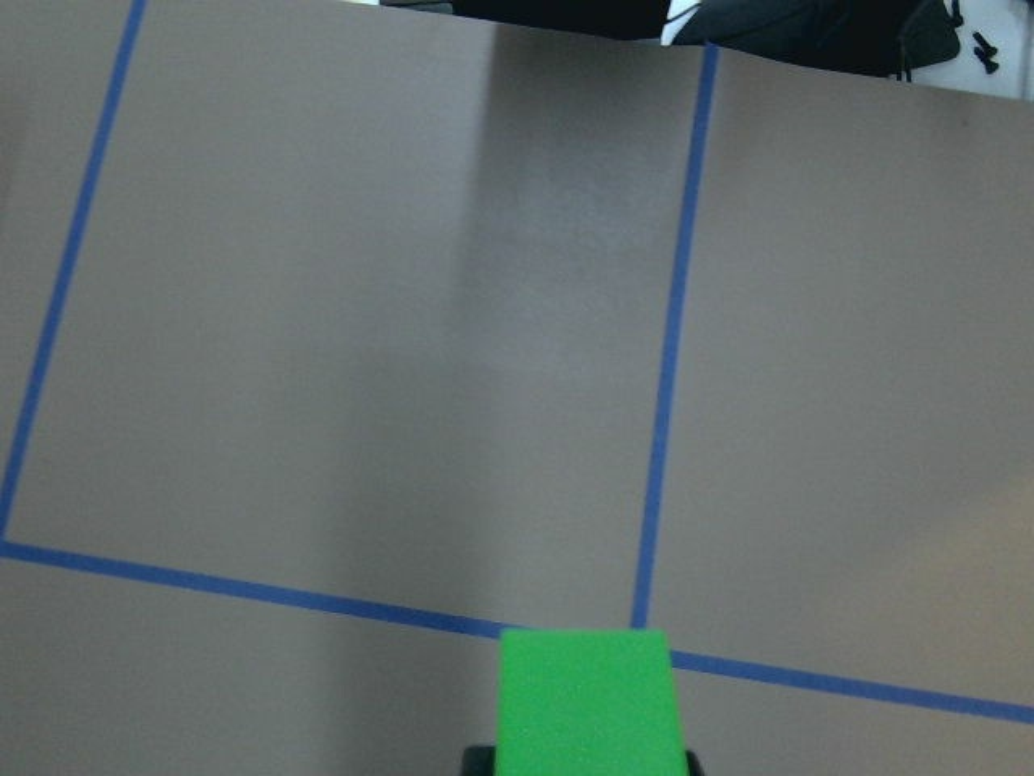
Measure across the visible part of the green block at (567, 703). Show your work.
Real span ≈ 3.4 cm
Endpoints: (500, 703), (676, 703)
Span in the image = 676 − 500 = 176 px
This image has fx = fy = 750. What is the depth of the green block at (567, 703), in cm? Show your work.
Depth = focal length × real span ÷ span in the image = 750 × 3.4 ÷ 176 = 14.5 cm
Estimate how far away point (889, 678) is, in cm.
45.2
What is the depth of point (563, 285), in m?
0.494
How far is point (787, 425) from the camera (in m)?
0.478
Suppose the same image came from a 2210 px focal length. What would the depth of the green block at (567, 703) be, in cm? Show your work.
Depth = focal length × real span ÷ span in the image = 2210 × 3.4 ÷ 176 = 42.7 cm
